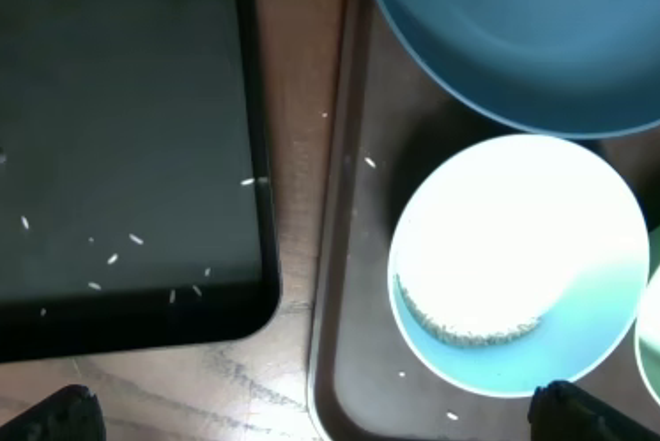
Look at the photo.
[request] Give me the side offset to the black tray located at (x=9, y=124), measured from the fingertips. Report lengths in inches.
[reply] 5.9in to the left.
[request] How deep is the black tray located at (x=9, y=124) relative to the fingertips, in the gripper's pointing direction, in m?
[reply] Still 0.201m.
